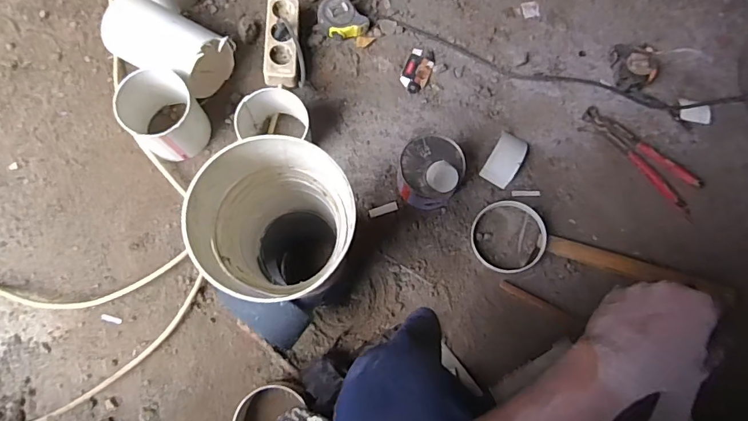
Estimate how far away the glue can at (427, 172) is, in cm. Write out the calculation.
Edge pixels: (431, 135), (431, 210)
True size ≈ 12.0 cm
Size in the image = 210 - 135 = 75 px
Focal length ≈ 450 px
Depth = focal length · true size / size in the image = 450 · 12.0 / 75 = 72.0 cm
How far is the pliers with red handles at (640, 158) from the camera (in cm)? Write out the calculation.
Edge pixels: (582, 118), (688, 209)
True size ≈ 24.2 cm
Size in the image = √((688 - 582)² + (209 - 118)²) = 140 px
Depth = focal length · true size / size in the image = 450 · 24.2 / 140 = 77.8 cm
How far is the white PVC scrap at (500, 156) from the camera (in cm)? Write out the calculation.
Edge pixels: (518, 137), (492, 184)
True size ≈ 9.1 cm
Size in the image = √((518 - 492)² + (184 - 137)²) = 54 px
Depth = focal length · true size / size in the image = 450 · 9.1 / 54 = 75.8 cm
